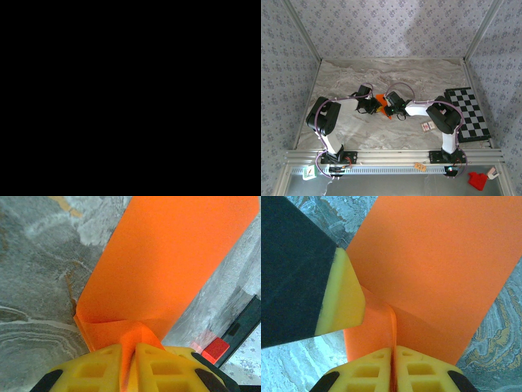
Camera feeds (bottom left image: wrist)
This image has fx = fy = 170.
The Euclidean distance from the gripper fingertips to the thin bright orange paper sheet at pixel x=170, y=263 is 2.1 in.
